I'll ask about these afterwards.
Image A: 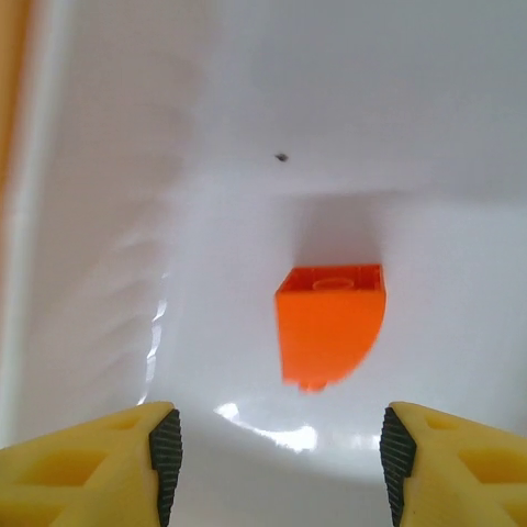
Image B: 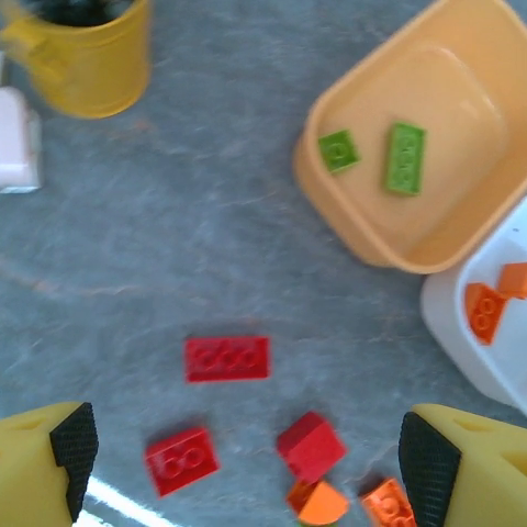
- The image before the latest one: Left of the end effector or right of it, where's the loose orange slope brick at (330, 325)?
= right
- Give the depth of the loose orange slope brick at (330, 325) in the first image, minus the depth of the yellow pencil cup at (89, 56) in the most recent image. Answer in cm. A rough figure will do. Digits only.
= -13
